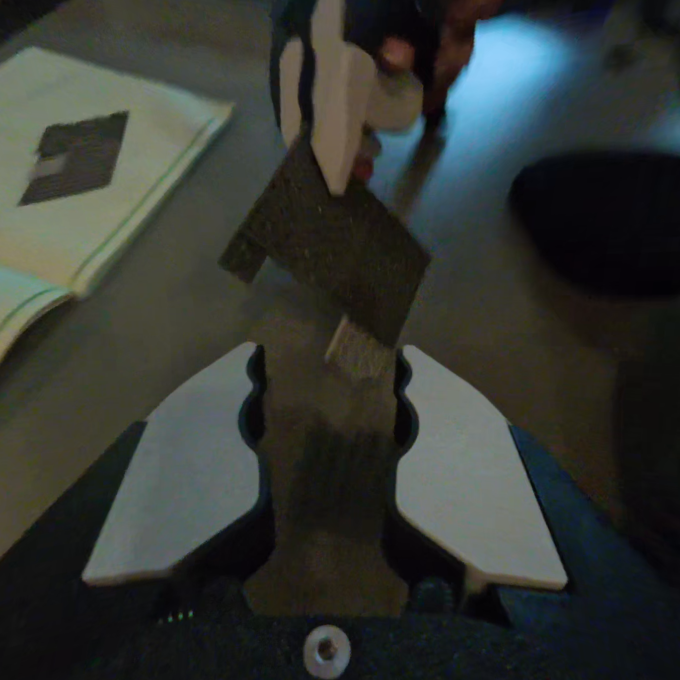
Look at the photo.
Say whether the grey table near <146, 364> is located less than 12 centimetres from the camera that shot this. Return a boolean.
False
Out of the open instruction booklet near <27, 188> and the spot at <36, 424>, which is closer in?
spot at <36, 424>
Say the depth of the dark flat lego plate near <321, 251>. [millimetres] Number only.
189
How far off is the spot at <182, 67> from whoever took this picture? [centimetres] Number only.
35.1
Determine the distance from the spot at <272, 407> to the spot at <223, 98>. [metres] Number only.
0.266
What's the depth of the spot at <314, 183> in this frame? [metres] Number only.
0.191
